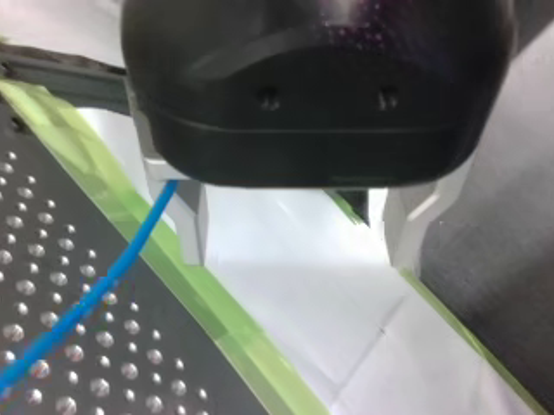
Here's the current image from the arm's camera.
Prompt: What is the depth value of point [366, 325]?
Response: ~47.1 centimeters.

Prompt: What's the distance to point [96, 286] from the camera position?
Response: ~27.0 centimeters.

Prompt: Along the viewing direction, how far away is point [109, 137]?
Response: ~40.1 centimeters.

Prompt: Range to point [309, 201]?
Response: ~61.3 centimeters.

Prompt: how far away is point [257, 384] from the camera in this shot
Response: ~30.9 centimeters.

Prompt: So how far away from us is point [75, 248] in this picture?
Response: ~29.0 centimeters.

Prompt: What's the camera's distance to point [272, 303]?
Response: ~39.1 centimeters.

